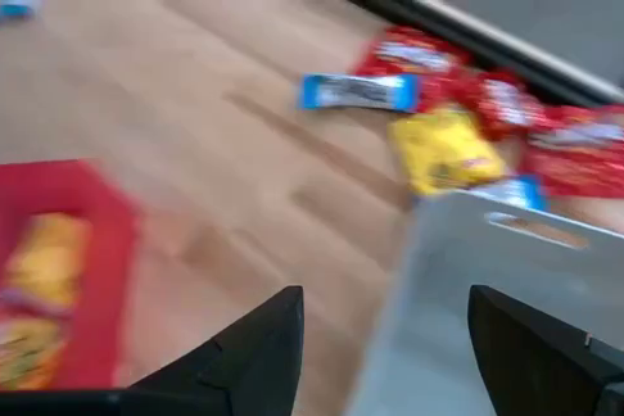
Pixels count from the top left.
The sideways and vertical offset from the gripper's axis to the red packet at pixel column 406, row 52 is three centimetres right and seven centimetres up.
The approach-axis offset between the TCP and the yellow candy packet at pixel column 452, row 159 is twenty-two centimetres.
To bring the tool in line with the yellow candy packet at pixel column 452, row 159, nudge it right.
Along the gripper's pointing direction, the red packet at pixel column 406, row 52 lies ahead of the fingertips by twenty-nine centimetres.
